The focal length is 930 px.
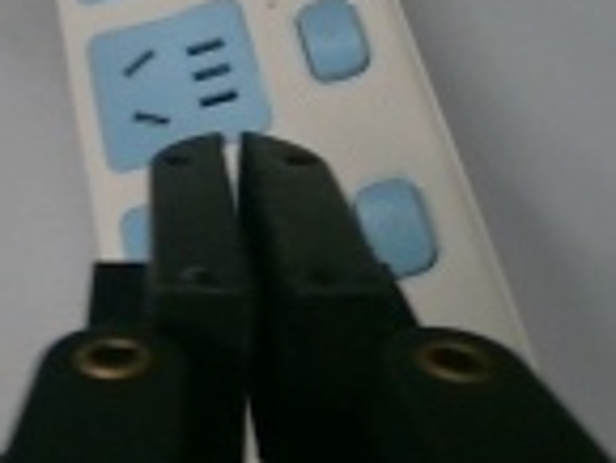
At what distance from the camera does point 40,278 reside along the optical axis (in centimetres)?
20.4

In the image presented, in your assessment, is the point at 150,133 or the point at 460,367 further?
the point at 150,133

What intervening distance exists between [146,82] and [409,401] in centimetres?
13.2

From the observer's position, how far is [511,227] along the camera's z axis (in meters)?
0.20

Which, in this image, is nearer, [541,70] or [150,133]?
[150,133]

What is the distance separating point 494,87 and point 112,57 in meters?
0.09

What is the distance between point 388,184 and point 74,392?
11.7cm

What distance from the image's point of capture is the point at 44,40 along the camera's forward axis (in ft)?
0.74

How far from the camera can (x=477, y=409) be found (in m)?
0.07

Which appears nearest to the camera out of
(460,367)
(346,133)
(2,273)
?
(460,367)

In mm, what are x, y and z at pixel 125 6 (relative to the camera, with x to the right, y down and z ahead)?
(-39, -49, 194)

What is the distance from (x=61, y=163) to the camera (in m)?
0.21

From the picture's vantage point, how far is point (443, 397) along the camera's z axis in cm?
7.0

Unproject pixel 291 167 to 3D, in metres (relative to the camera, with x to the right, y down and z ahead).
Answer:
(-0.002, -0.007, 0.098)

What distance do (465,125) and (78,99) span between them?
0.09m

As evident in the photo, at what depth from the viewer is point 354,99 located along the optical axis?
0.18 m

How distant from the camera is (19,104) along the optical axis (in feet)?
0.72

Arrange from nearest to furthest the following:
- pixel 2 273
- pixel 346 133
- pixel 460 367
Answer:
pixel 460 367
pixel 346 133
pixel 2 273

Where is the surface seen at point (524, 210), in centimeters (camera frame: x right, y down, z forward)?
(4.4, -0.5, 20.5)

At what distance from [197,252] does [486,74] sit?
0.15 metres

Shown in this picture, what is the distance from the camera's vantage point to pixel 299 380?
0.08 meters

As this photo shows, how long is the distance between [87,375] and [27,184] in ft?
0.51
